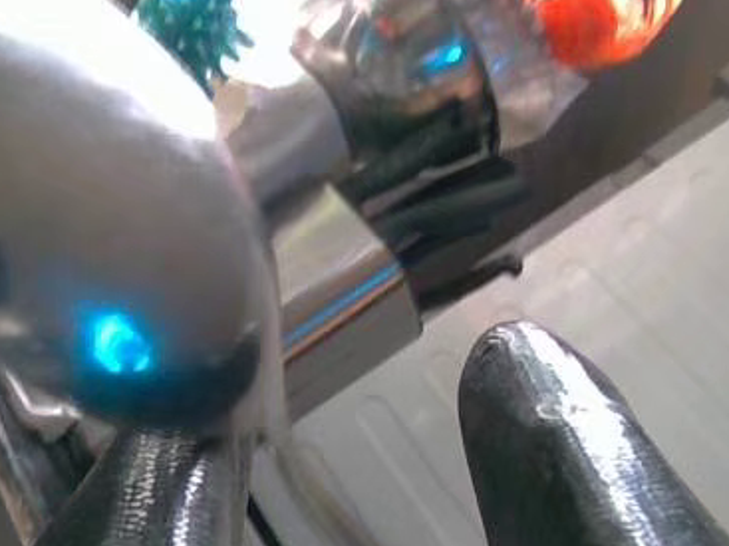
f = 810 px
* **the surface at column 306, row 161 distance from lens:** 507 millimetres
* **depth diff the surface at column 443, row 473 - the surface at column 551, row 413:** 632 millimetres
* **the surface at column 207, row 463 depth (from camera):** 73 millimetres
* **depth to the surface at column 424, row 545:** 682 millimetres
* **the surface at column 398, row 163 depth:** 512 millimetres
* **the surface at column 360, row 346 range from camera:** 498 millimetres
